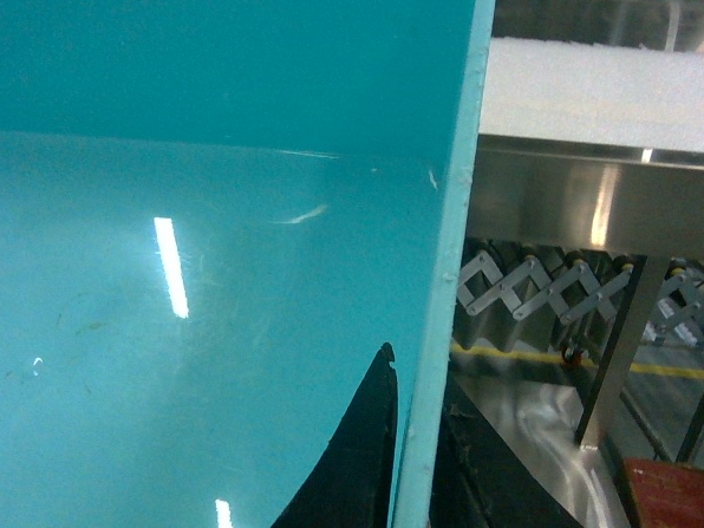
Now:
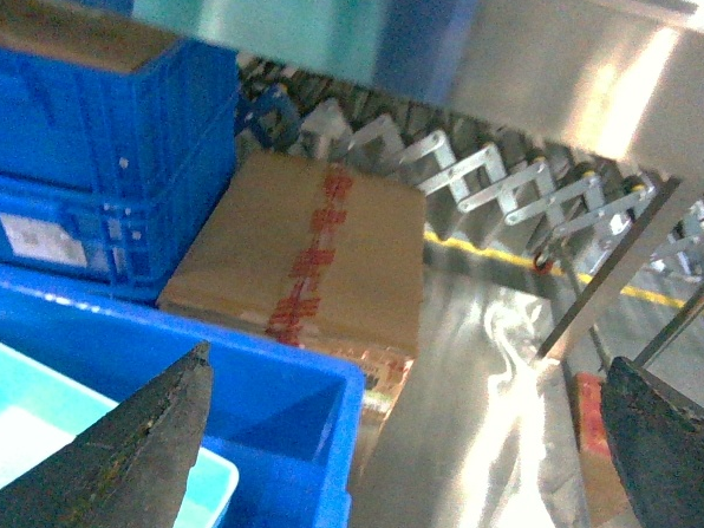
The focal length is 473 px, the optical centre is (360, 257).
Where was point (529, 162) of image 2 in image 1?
[522, 263]
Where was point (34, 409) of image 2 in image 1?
out of view
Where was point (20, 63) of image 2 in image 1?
hidden
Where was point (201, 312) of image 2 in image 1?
hidden
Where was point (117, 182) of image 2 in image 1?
hidden
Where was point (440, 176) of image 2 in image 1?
hidden
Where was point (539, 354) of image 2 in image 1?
[575, 443]
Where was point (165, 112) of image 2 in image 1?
hidden
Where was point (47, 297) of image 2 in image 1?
hidden
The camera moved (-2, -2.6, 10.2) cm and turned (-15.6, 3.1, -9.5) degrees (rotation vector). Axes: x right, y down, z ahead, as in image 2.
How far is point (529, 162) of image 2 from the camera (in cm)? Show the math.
Same point in image 1: (522, 263)
Lens distortion: small
Without the rotation = (522, 263) rotated by (15.6, -3.1, 9.5) degrees = (505, 158)
Disparity in x = 505 - 529 = -24 px
Pixels from centre = 505 - 360 = 145 px
Depth = (focal length * move right - pixels from centre * move ahead) / disparity = (473 * (-2) - 145 * 10.2) / (-24) = (-946 - 1479) / (-24) = -2425 / (-24) = 101.0 cm
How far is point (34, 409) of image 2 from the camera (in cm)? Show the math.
Same point in image 1: out of view, so can't triangulate
Estimated depth ≈ 49.4 cm
